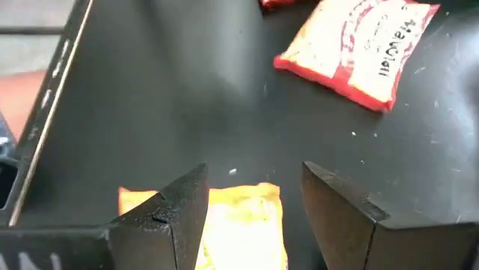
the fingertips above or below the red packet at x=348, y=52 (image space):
below
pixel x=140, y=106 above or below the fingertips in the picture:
above
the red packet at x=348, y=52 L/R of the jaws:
right
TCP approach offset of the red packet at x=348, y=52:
0.156 m
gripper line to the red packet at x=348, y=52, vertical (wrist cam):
up: 0.047 m
